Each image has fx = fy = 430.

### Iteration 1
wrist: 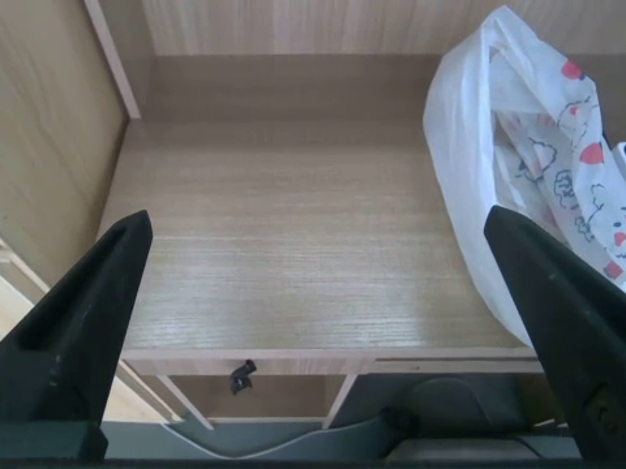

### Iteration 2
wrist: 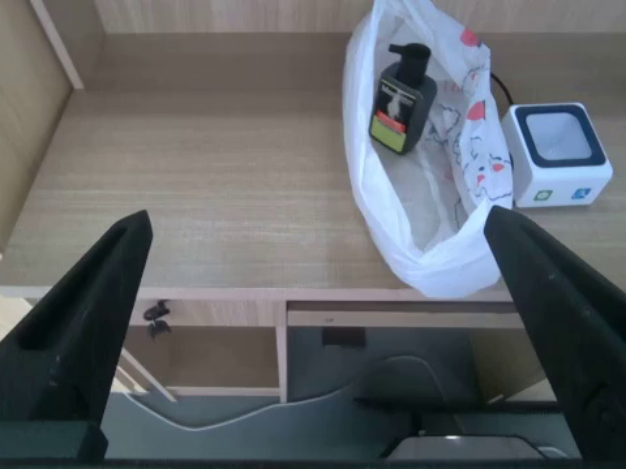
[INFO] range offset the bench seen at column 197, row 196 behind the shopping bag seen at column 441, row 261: 0.110 meters
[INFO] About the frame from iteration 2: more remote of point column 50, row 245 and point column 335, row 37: point column 335, row 37
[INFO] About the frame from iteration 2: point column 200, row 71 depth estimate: 0.646 meters
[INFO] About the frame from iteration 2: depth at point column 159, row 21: 0.675 meters
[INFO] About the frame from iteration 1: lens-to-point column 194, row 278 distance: 0.442 meters
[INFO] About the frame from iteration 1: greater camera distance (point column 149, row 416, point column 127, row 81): point column 149, row 416
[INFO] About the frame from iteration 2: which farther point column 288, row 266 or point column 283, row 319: point column 283, row 319
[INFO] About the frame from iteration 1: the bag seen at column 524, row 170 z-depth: 0.555 meters
